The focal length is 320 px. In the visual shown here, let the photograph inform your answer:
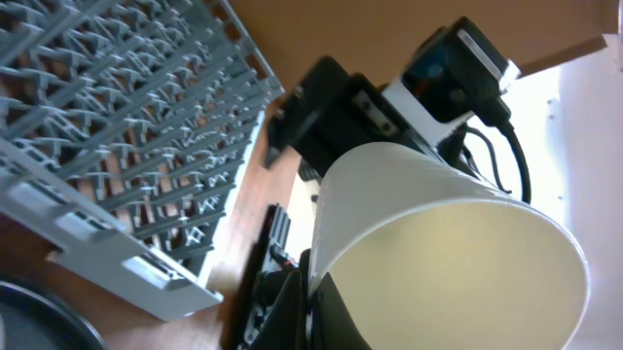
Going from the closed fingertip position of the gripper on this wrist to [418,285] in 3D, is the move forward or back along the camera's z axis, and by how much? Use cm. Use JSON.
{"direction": "forward", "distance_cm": 3.8}

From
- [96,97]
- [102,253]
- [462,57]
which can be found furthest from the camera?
[96,97]

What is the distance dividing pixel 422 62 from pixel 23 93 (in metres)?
0.389

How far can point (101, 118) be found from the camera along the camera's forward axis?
0.384 metres

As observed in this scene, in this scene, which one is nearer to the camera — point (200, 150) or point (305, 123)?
point (305, 123)

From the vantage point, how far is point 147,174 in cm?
41.9

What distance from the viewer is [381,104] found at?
20.8 cm

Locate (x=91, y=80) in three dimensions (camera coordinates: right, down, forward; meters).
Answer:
(-0.270, -0.117, 0.384)

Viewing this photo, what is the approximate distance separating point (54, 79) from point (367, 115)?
0.355 m

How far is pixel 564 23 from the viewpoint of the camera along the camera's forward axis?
674 mm

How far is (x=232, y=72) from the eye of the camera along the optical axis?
0.622 metres

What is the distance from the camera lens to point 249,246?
1.952 ft

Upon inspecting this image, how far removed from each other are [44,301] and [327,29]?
695 millimetres

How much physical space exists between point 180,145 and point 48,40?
7.92 inches

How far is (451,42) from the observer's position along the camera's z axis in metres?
0.169

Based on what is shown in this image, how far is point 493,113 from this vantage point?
0.180 m

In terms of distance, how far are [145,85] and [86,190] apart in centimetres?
19.3

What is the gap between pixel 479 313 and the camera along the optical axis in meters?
0.111

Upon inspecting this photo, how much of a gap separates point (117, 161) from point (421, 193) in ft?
1.387

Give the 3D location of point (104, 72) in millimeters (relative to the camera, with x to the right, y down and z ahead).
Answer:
(-270, -135, 407)

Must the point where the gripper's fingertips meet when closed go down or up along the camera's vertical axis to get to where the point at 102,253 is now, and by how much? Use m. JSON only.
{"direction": "down", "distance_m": 0.041}

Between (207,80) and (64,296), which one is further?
(207,80)

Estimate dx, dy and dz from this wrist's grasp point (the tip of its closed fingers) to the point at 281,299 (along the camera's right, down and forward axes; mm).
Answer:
(-6, -5, -21)

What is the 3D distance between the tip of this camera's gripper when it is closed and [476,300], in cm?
6.5

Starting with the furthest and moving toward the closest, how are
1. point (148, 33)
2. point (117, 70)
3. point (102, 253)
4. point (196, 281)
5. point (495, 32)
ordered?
point (495, 32)
point (148, 33)
point (117, 70)
point (196, 281)
point (102, 253)

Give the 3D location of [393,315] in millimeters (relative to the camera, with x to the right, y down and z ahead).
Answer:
(33, 56, 126)

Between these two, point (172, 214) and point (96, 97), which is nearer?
point (96, 97)
